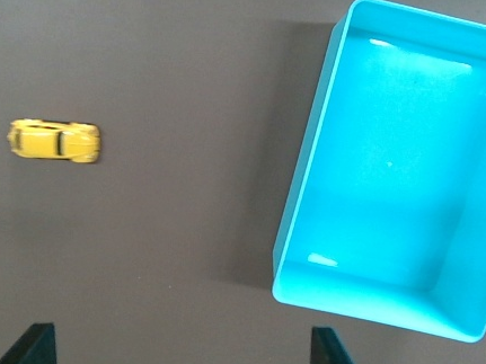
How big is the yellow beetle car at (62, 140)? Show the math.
Actual size ≈ 10.7 cm
Opposite edges: (8, 136), (100, 144)
Size in the image = √((100 − 8)² + (144 − 136)²) = 92 px
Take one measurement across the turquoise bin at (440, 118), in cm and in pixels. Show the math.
Actual size ≈ 31.9 cm
Opposite edges: (384, 322), (465, 22)
Size in the image = √((465 − 384)² + (322 − 22)²) = 311 px
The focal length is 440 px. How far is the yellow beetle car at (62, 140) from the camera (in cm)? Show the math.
Distance from the camera = focal length × actual size ÷ size in the image = 440 × 10.7 ÷ 92 = 51.2 cm
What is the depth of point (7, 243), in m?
0.572
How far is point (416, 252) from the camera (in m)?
0.564
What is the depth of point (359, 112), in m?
0.526
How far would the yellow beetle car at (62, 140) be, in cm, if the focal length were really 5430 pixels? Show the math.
Distance from the camera = focal length × actual size ÷ size in the image = 5430 × 10.7 ÷ 92 = 631.5 cm
